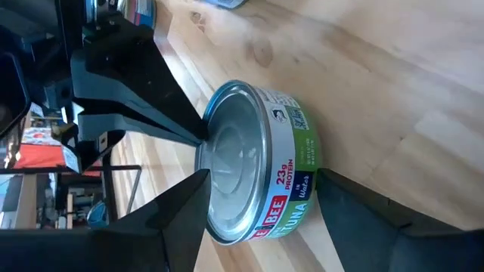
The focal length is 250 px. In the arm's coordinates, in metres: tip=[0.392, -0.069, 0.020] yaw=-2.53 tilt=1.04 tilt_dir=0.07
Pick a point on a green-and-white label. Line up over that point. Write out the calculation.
Green-and-white label: at (303, 155)
Spot straight below the gripper: (266, 180)
Offset right in the picture ≈ 0.010 m
Offset up in the picture ≈ 0.011 m
Picture right, in the arm's axes = (cos(yaw), sin(yaw)) = (cos(-2.53), sin(-2.53)) = (-0.819, -0.574)
Picture up, in the arm's axes = (-sin(yaw), cos(yaw)) = (0.574, -0.819)
Move = offset right × picture right + offset up × picture up = 0.010 × (-0.819, -0.574) + 0.011 × (0.574, -0.819) = (-0.002, -0.015) m
Target = tip + move = (0.392, -0.069) + (-0.002, -0.015) = (0.390, -0.084) m
Length of the move = √((-0.002)² + (-0.015)²) = 0.015 m
Lined up before the move (within 0.02 m)? 0.015 < 0.02, so yes
